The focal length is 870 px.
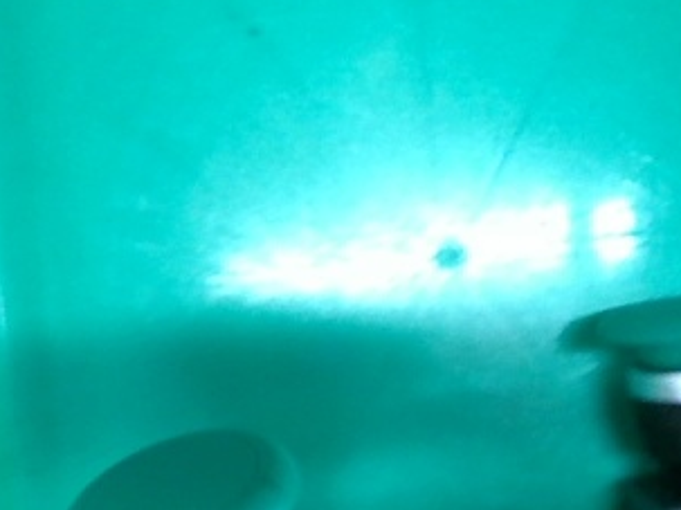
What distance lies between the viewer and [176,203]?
20.1cm

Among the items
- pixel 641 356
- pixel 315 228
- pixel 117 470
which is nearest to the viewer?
pixel 117 470

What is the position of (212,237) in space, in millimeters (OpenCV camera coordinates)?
(-30, -4, 200)

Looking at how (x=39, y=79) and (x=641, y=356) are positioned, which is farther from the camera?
(x=39, y=79)

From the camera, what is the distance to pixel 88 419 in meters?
0.20

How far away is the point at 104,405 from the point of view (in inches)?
7.78

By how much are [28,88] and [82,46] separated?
16 mm

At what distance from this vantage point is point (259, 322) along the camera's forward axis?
0.20 m

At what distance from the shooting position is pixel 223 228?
0.658ft

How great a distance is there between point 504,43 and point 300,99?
48 mm

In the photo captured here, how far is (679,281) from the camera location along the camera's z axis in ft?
0.65

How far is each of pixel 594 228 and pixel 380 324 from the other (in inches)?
2.09

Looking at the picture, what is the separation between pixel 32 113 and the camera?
20.3cm

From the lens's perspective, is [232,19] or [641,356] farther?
[232,19]

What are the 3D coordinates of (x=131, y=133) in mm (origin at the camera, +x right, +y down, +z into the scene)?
(-49, -28, 202)

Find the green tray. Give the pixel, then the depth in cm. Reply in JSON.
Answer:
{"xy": [371, 93], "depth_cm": 20.3}

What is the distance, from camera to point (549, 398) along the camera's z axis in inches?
7.76
